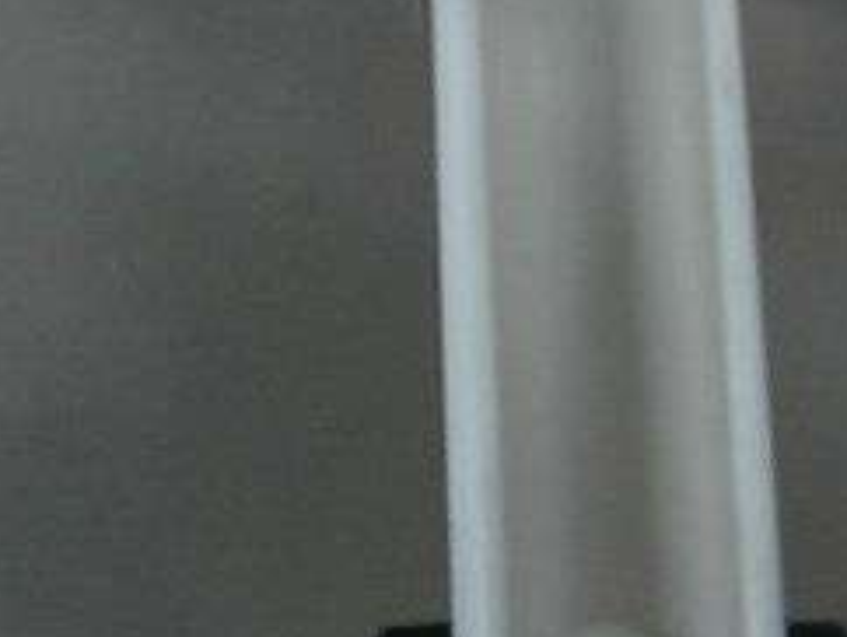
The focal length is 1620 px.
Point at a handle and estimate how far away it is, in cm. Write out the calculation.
Pixel: (621, 631)
Edges: (449, 420), (764, 409)
Span in pixels = sqrt((764 - 449)^2 + (420 - 409)^2) = 315 px
True span: about 2.9 cm
Depth = focal length * true span / span in pixels = 1620 * 2.9 / 315 = 14.9 cm
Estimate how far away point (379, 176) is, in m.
0.236
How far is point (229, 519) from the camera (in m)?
0.233
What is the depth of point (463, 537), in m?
0.144
